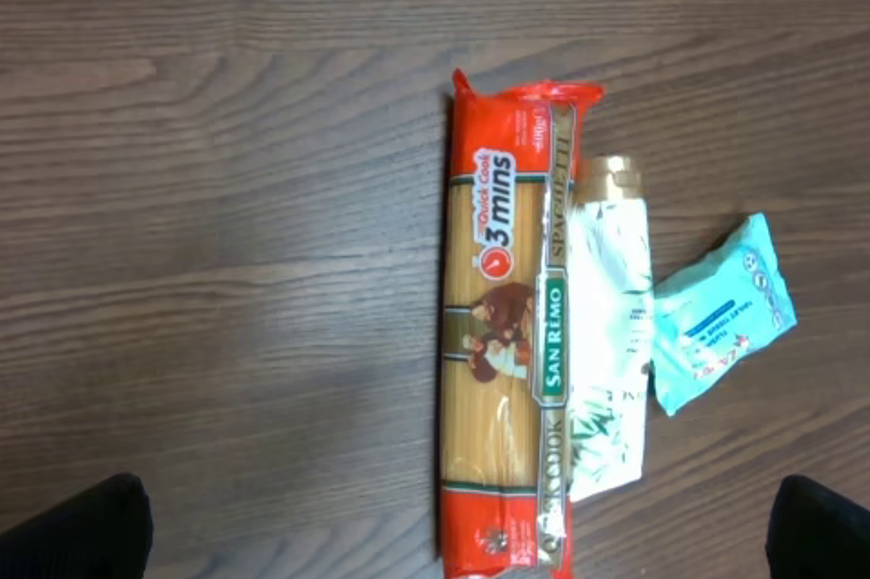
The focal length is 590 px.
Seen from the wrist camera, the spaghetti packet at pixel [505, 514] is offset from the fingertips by 33mm right.
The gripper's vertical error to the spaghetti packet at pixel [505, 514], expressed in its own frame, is 187mm down.
